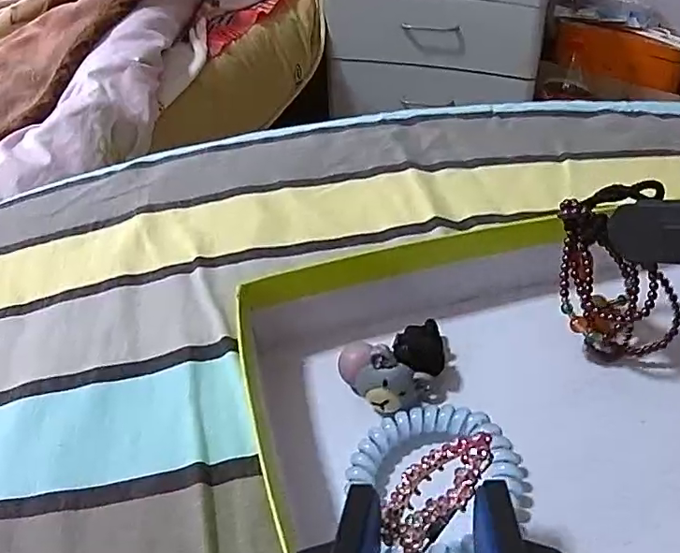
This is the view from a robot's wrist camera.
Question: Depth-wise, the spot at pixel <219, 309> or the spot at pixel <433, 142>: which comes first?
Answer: spot at pixel <219, 309>

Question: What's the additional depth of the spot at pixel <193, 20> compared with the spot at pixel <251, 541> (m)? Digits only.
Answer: 0.649

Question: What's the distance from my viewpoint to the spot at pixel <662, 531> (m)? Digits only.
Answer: 0.142

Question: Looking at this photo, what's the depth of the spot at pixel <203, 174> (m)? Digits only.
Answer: 0.305

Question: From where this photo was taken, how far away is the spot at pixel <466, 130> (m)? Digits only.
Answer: 0.327

